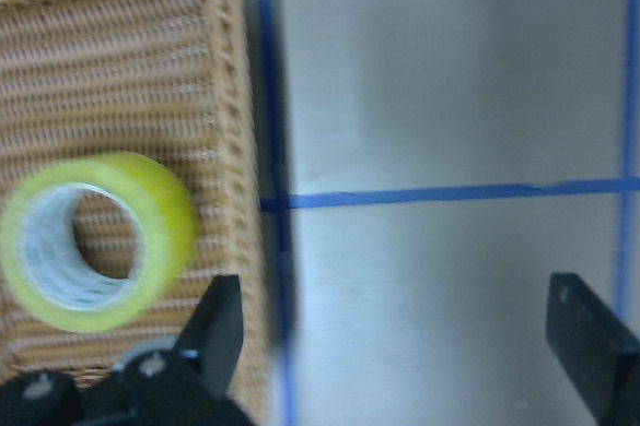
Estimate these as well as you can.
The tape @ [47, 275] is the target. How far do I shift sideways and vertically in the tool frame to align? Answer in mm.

218 to the left, then 71 down

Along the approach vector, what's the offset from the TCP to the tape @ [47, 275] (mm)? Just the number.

159

